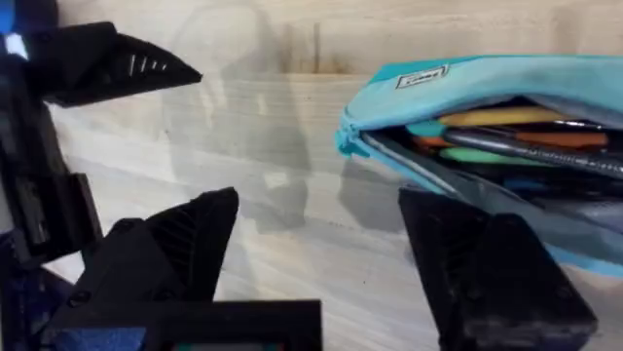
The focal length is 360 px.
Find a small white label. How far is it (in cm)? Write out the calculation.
Location: (407, 81)
Endpoints: (398, 82), (445, 71)
Apparent size = √((445 - 398)² + (82 - 71)²) = 48 px
Real size ≈ 3.2 cm
Distance from the camera = focal length · real size / apparent size = 360 · 3.2 / 48 = 24.0 cm
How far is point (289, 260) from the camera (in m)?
0.373
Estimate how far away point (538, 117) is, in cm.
20.9
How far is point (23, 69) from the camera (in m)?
0.210
